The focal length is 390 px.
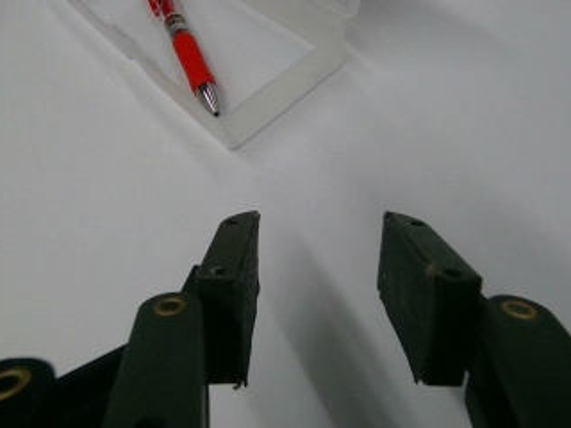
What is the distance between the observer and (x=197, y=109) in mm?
167

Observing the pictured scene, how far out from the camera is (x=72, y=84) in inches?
8.07

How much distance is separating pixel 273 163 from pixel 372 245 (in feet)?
0.172

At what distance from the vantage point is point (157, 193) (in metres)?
0.161

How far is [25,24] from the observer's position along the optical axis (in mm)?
241

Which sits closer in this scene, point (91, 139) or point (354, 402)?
point (354, 402)

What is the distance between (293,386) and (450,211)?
79mm

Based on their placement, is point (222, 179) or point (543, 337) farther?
point (222, 179)

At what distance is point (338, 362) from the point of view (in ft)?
0.393

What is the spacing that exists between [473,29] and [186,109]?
13.5 cm

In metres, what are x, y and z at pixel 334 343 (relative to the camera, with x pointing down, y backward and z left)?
(0.041, -0.123, -0.015)

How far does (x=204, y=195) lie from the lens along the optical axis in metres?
0.157

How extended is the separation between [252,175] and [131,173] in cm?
5.6

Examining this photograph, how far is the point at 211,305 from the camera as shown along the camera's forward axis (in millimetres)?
71

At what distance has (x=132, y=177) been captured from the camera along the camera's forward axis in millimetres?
168

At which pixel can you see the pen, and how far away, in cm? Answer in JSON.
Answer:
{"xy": [188, 49], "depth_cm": 18.5}

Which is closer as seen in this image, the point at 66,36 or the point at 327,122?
the point at 327,122

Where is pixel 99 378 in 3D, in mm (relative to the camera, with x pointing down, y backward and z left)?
(27, -63, 30)
